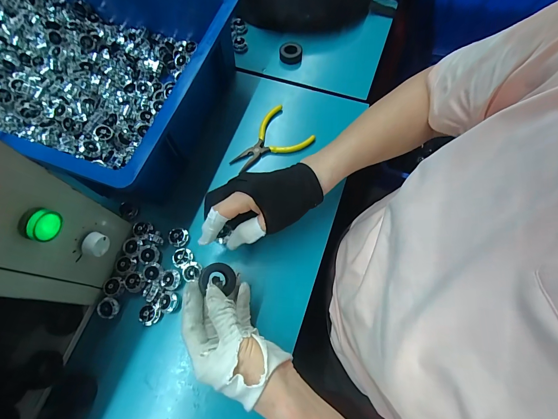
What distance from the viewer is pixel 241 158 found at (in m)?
0.433

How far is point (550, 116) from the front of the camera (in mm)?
189

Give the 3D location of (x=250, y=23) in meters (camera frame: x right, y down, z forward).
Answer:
(-0.051, -0.335, 0.536)

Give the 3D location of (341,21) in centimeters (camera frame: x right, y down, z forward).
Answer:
(11.0, -33.1, 52.4)

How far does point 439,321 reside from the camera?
0.224 m

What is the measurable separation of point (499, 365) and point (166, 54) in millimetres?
559

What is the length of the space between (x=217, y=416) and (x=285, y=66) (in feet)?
1.674

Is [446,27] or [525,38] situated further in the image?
[446,27]

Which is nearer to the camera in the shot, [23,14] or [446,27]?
[23,14]

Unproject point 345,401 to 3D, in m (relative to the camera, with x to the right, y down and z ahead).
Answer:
(0.106, 0.304, 0.472)

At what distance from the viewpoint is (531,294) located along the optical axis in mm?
173

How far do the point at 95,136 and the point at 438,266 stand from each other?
0.426 meters

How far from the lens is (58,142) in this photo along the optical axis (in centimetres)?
39.2

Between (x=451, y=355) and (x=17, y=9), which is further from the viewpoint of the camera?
(x=17, y=9)

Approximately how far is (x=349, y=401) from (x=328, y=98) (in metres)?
0.481

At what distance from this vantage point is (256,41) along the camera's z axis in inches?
20.85

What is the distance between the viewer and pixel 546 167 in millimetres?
183

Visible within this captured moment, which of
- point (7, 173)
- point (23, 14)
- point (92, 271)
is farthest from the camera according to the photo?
point (23, 14)

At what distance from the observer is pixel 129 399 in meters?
0.332

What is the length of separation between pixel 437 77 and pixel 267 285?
0.319 meters

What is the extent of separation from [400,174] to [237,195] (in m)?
0.356

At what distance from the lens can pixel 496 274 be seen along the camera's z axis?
0.638 feet

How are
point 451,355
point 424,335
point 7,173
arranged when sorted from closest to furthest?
point 451,355 < point 424,335 < point 7,173
